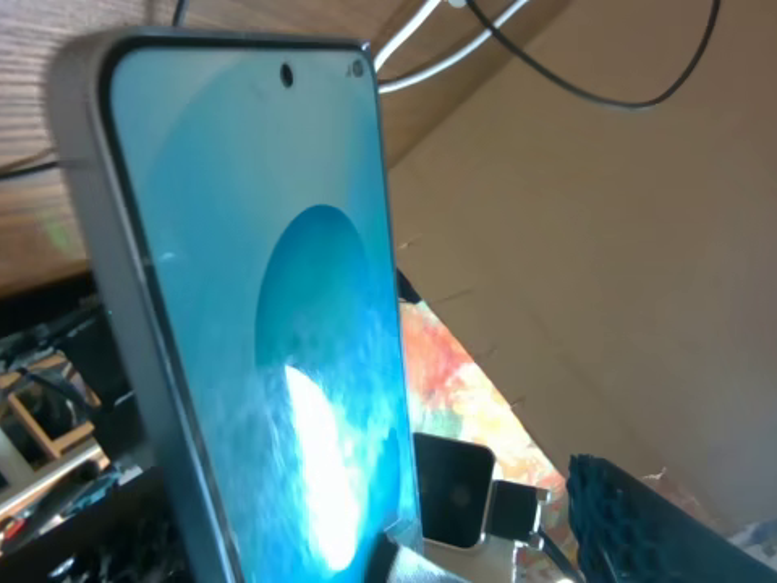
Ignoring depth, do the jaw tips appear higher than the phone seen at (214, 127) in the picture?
No.

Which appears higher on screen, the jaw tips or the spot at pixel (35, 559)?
The jaw tips.

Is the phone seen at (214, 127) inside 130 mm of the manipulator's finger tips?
Yes.

